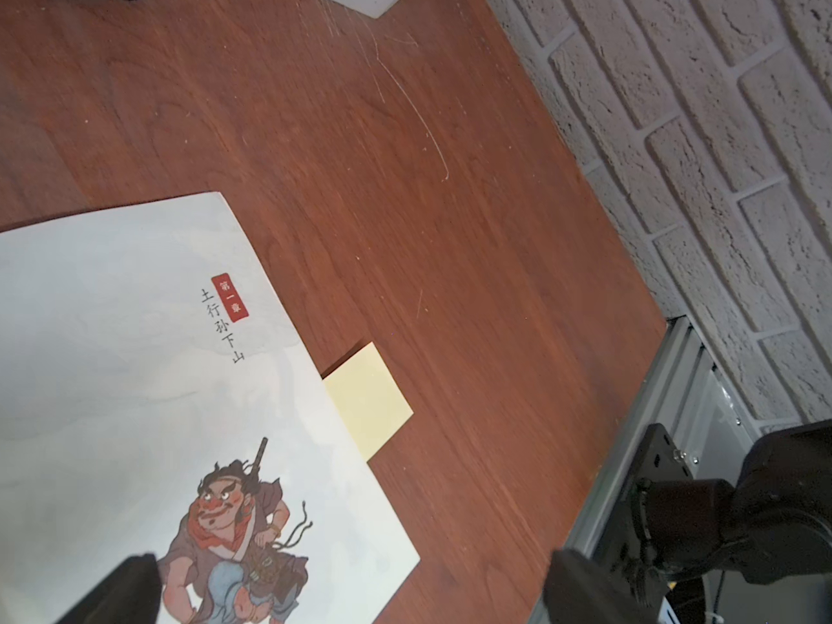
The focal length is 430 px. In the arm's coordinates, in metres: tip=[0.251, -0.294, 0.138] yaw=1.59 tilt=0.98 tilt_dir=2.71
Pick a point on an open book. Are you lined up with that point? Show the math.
Open book: pixel (46, 358)
Spot straight below the gripper: (206, 529)
Error right in the picture ≈ -0.072 m
Error up in the picture ≈ 0.061 m
Picture right, in the arm's axes = (cos(yaw), sin(yaw)) = (cos(1.59), sin(1.59)) = (-0.019, 1.000)
Picture up, in the arm's axes = (-sin(yaw), cos(yaw)) = (-1.000, -0.019)
Move = error right * picture right + error up * picture up = -0.072 * (-0.019, 1.000) + 0.061 * (-1.000, -0.019) = (-0.060, -0.073) m
Goal = tip + move = (0.251, -0.294) + (-0.060, -0.073) = (0.191, -0.367) m
Length of the move = sqrt((-0.060)^2 + (-0.073)^2) = 0.094 m
Lined up (within 0.02 m)? 0.094 >= 0.02, so no
